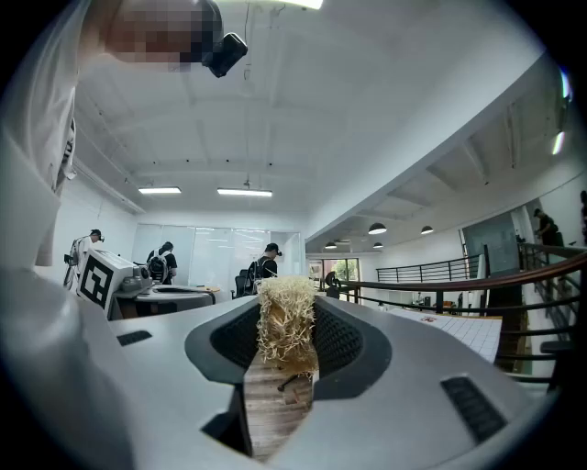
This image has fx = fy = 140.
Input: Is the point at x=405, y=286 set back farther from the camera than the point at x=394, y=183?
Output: nope
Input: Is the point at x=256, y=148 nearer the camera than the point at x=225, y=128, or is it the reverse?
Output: The point at x=225, y=128 is nearer.
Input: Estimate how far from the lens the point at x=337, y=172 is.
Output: Maybe 8.3 ft.
